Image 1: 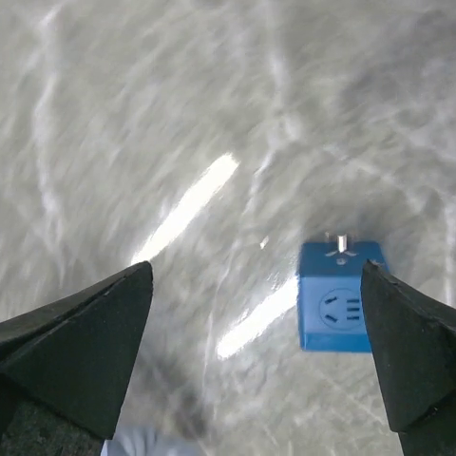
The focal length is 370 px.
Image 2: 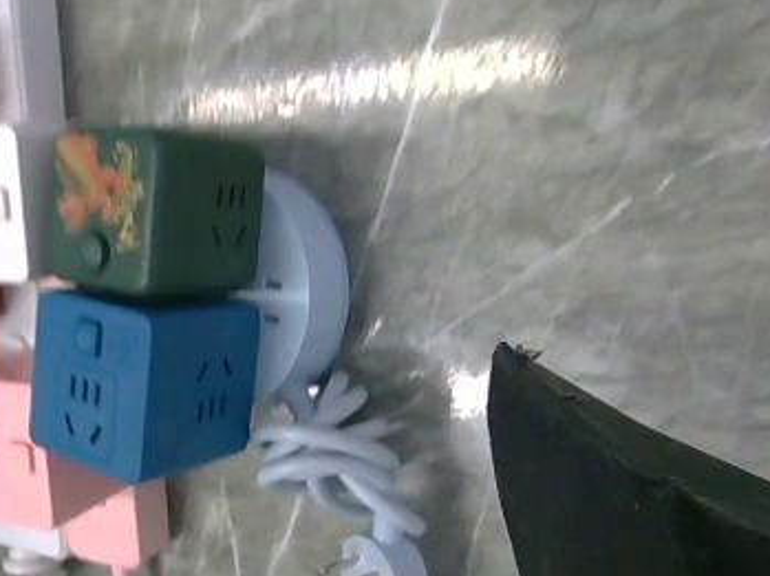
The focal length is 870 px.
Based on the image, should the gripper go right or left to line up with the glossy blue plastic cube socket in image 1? right
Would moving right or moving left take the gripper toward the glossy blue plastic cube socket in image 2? left
